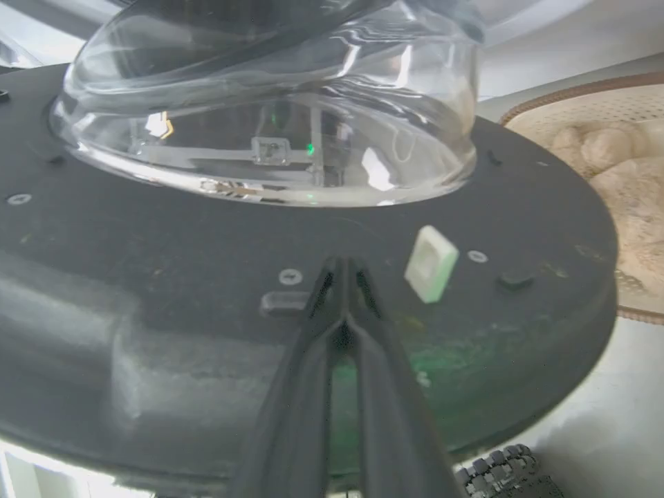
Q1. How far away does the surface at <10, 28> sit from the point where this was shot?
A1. roughly 31.3 cm

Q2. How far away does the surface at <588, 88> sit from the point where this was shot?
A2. roughly 35.5 cm

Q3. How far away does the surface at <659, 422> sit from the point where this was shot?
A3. roughly 44.2 cm

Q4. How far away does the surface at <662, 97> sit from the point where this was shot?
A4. roughly 32.8 cm

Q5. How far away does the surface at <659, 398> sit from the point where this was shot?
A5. roughly 44.1 cm

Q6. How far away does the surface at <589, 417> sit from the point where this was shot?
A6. roughly 53.0 cm

